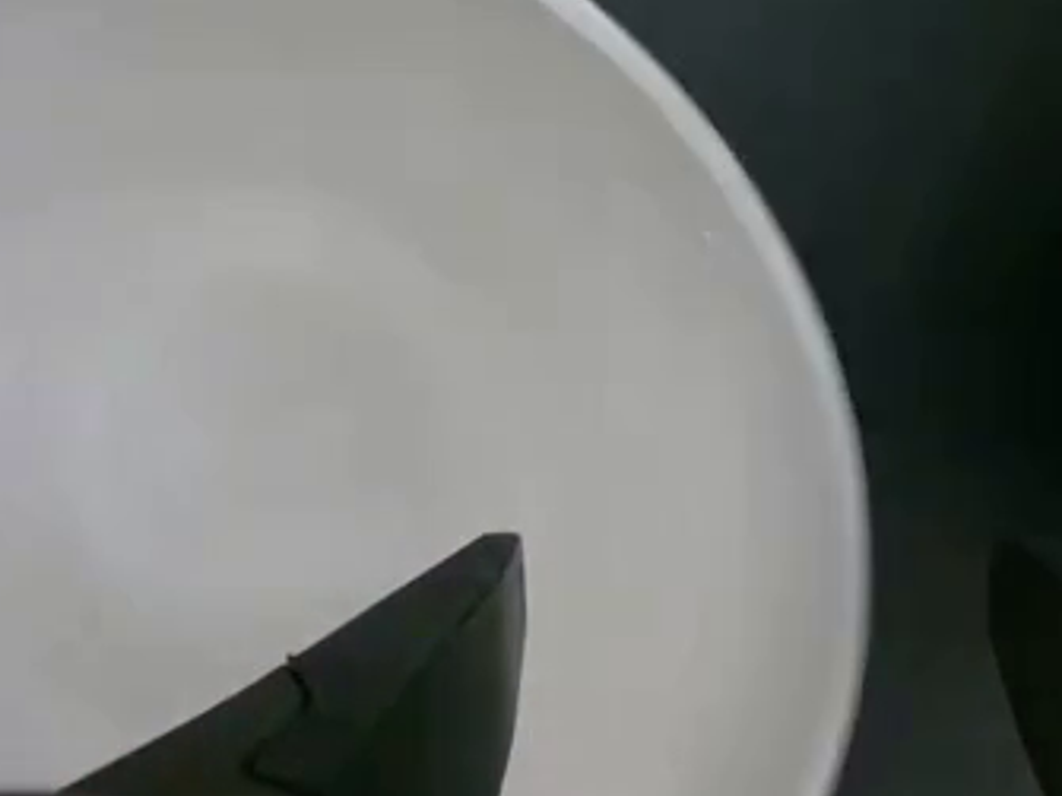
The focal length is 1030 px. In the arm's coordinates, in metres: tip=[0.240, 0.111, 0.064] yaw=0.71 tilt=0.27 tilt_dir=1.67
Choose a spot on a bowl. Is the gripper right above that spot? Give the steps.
Bowl: pixel (122, 302)
Going straight down, the gripper lands at: (656, 454)
Offset right in the picture ≈ -0.096 m
Offset up in the picture ≈ 0.027 m
Picture right, in the arm's axes = (cos(yaw), sin(yaw)) = (cos(0.71), sin(0.71)) = (0.758, 0.652)
Picture up, in the arm's axes = (-sin(yaw), cos(yaw)) = (-0.652, 0.758)
Move = offset right × picture right + offset up × picture up = -0.096 × (0.758, 0.652) + 0.027 × (-0.652, 0.758) = (-0.090, -0.042) m
Target = tip + move = (0.240, 0.111) + (-0.090, -0.042) = (0.150, 0.069) m
Distance to move = √((-0.090)² + (-0.042)²) = 0.099 m
Lined up (within 0.02 m)? 0.099 ≥ 0.02, so no
